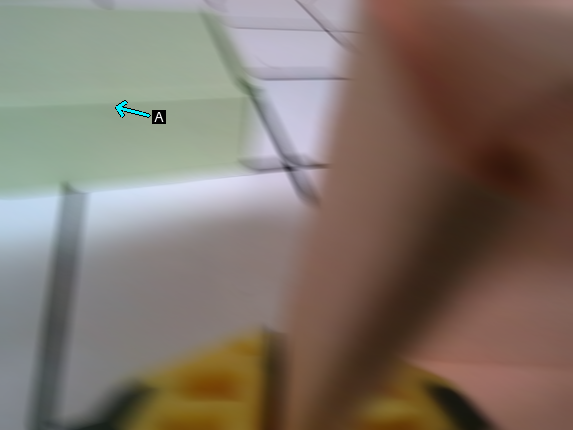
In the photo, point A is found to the left of the gripper.
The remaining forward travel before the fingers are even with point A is 2.7 inches.
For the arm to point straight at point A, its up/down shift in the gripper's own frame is 2.0 inches up.
